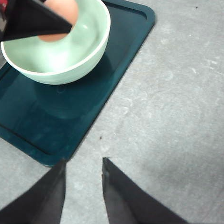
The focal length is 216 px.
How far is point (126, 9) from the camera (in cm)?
33.0
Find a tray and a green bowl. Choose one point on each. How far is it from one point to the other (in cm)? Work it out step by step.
Tray: at (69, 118), depth: about 26.8 cm
Green bowl: at (65, 61), depth: about 30.0 cm
Offset across the image: about 8.0 cm
Depth offset = 30.0 - 26.8 = 3.2 cm
Total distance = sqrt(offset across the image^2 + depth offset^2) = sqrt(8.0^2 + 3.2^2) = 8.6 cm
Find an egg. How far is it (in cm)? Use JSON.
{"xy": [62, 13], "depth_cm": 23.2}
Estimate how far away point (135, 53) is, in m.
0.293
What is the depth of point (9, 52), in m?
0.255
